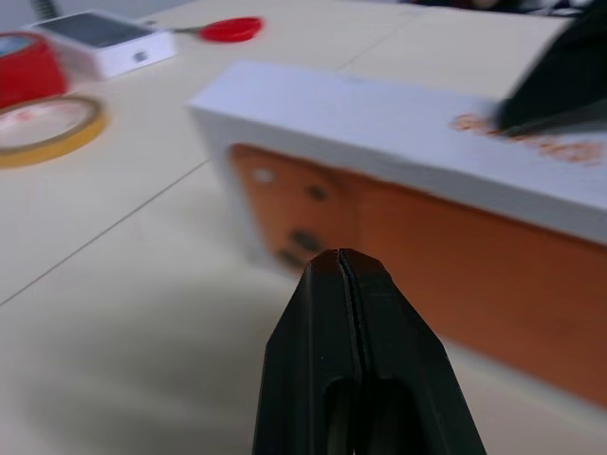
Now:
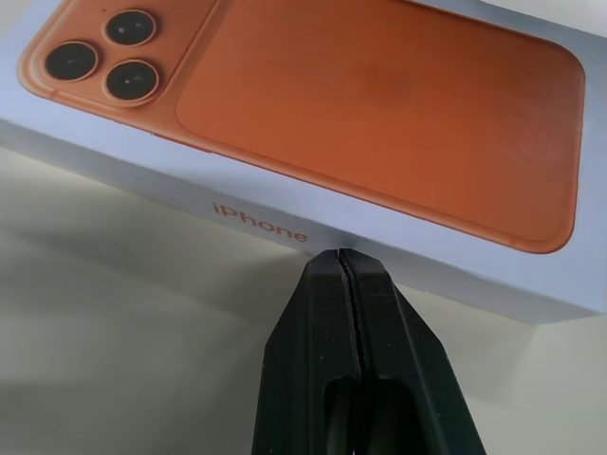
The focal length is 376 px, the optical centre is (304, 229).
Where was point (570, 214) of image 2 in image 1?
out of view
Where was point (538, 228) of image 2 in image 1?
out of view
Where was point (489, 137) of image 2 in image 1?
out of view
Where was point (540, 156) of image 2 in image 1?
out of view
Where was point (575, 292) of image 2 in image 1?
out of view
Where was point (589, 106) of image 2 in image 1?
out of view
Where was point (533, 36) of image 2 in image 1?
out of view
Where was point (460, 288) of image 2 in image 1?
out of view
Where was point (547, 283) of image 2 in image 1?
out of view
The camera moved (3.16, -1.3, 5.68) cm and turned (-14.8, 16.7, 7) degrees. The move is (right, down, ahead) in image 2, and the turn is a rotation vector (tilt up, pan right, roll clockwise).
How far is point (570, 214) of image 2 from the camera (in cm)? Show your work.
Match in image 1: out of view, so can't triangulate
Depth ≈ 8.9 cm
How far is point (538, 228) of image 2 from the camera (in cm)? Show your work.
Match in image 1: out of view, so can't triangulate
Depth ≈ 8.8 cm
